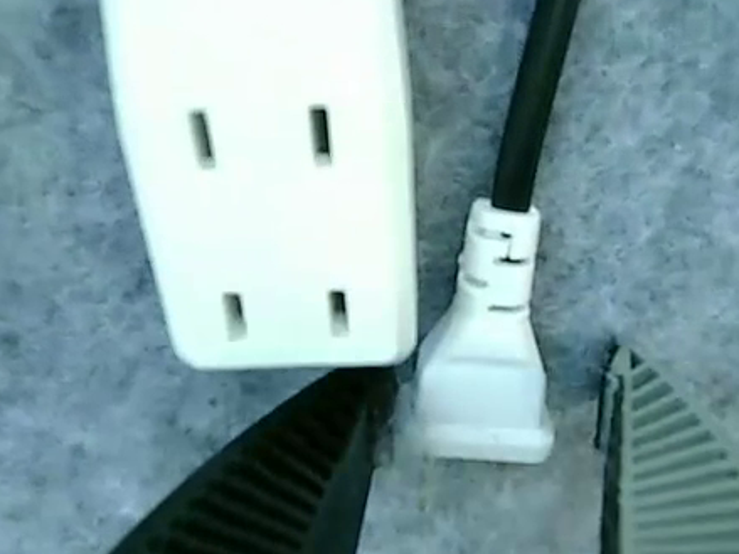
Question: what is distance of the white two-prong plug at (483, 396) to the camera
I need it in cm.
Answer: Somewhere near 10.9 centimeters.

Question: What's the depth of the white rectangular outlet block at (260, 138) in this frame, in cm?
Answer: It's roughly 7.9 centimeters from the lens.

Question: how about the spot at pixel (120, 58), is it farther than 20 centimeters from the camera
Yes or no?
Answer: No

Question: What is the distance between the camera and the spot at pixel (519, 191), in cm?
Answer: Around 9.7 centimeters.

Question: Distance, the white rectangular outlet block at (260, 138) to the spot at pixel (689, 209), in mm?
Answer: Estimated: 61 millimeters.

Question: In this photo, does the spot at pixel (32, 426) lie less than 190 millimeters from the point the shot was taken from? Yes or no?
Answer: Yes

